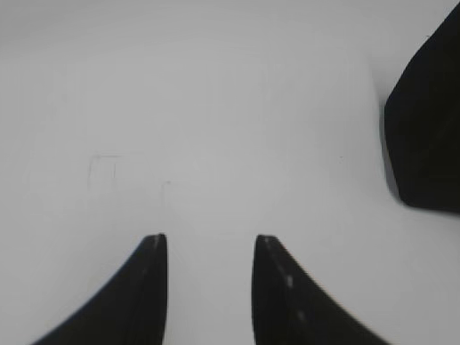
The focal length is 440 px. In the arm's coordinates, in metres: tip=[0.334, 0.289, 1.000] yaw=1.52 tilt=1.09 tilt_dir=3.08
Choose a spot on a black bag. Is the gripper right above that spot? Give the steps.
Black bag: pixel (441, 128)
Where the gripper would land: below the image
Error right in the image ≈ 0.167 m
Error up in the image ≈ 0.165 m
Image right, in the arm's axes = (cos(yaw), sin(yaw)) = (cos(1.52), sin(1.52)) = (0.051, 0.999)
Image up, in the arm's axes = (-sin(yaw), cos(yaw)) = (-0.999, 0.051)
Move = error right × image right + error up × image up = 0.167 × (0.051, 0.999) + 0.165 × (-0.999, 0.051) = (-0.156, 0.175) m
Target = tip + move = (0.334, 0.289) + (-0.156, 0.175) = (0.178, 0.464) m
Distance to move = √((-0.156)² + 0.175²) = 0.234 m
Lined up (within 0.02 m)? 0.234 ≥ 0.02, so no
